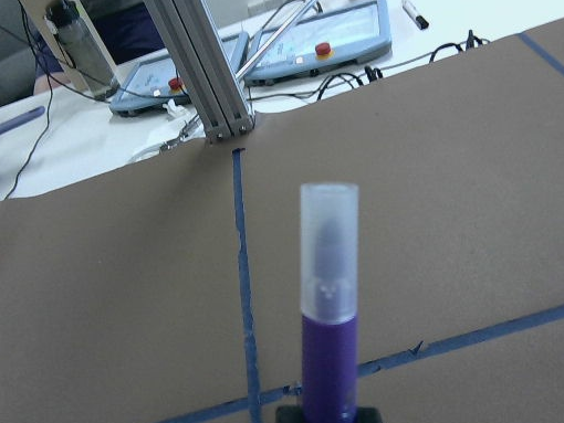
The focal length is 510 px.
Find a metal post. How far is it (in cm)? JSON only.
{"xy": [188, 23], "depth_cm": 59.3}
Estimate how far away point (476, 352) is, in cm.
36.9
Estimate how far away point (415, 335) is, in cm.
39.5
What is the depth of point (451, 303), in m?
0.406
